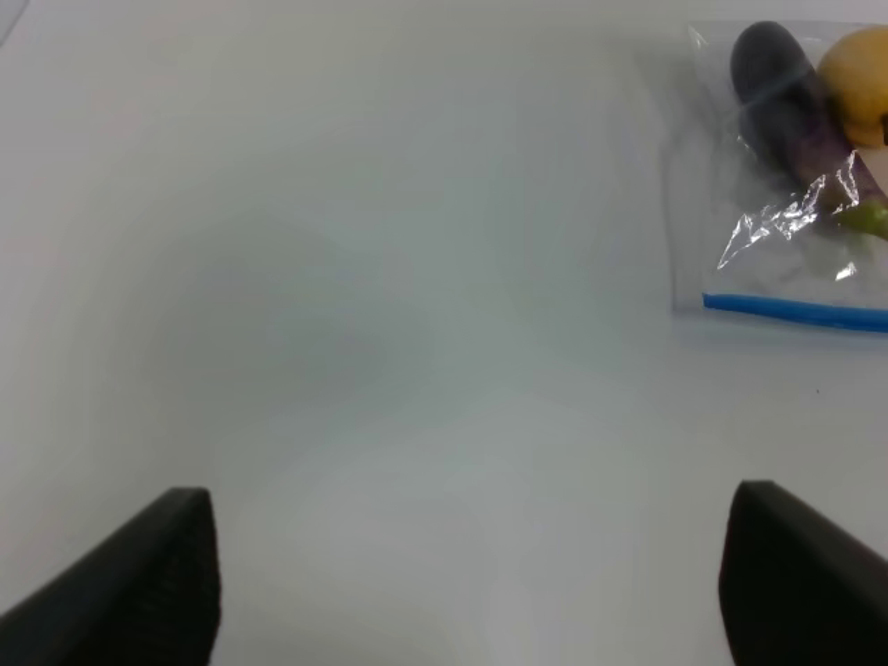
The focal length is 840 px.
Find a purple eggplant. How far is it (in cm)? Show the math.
Position in the image: (791, 124)
Edges: (770, 160), (838, 121)
Span in pixels = √((838 − 770)² + (160 − 121)²) = 78 px
Physical span ≈ 5.0 cm
Distance from the camera = focal length × physical span ÷ span in pixels = 840 × 5.0 ÷ 78 = 53.8 cm
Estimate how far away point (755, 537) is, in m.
0.11
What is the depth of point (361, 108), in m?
0.53
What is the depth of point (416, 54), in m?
0.57
